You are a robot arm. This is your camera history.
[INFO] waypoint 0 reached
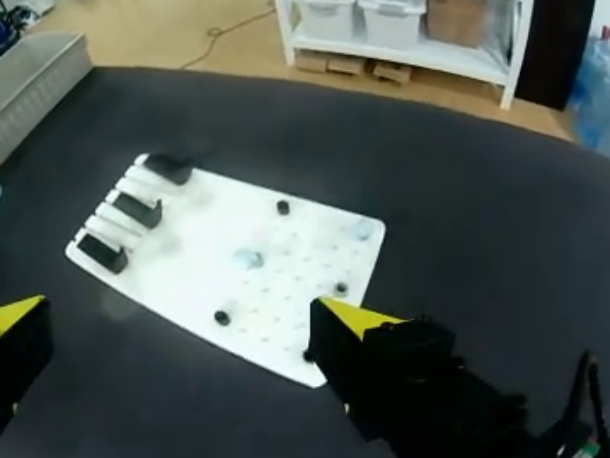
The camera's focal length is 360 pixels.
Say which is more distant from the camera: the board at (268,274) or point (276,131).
point (276,131)
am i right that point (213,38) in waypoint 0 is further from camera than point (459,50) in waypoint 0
yes
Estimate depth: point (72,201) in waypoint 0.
0.374 m
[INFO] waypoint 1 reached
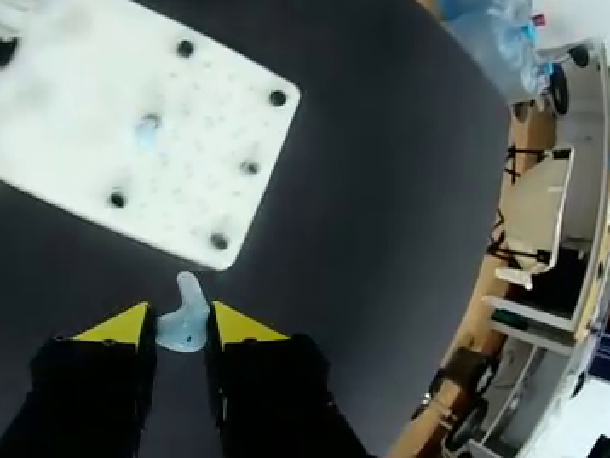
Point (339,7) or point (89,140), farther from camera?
point (339,7)
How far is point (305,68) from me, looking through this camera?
0.285 m
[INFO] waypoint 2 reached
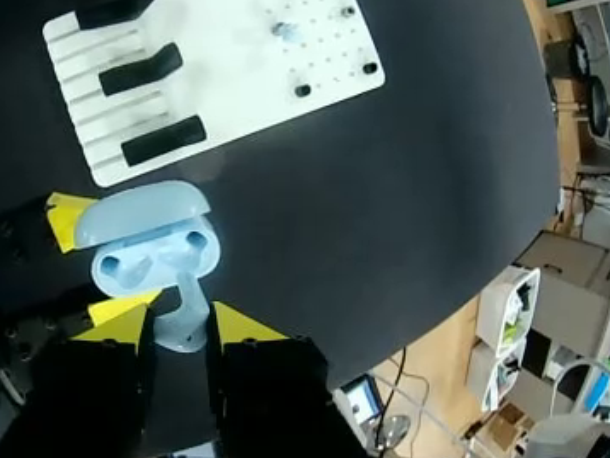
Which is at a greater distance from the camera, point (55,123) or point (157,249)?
point (55,123)
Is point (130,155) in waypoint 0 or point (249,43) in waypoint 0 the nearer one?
point (130,155) in waypoint 0
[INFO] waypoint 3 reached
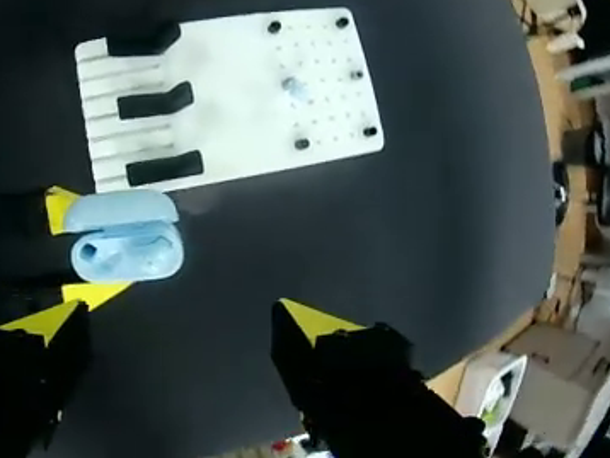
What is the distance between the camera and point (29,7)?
0.227 m
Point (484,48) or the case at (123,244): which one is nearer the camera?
the case at (123,244)
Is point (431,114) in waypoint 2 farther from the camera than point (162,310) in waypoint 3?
yes
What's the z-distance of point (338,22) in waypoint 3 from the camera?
0.340 m
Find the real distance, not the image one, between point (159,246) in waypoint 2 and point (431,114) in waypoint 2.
0.358 m
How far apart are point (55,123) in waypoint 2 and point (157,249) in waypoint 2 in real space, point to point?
0.209 m
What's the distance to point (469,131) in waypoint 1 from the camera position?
0.428 m
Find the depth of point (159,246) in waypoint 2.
0.123 m
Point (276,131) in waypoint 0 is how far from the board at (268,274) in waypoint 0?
0.184 m
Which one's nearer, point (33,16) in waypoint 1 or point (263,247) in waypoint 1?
point (33,16) in waypoint 1
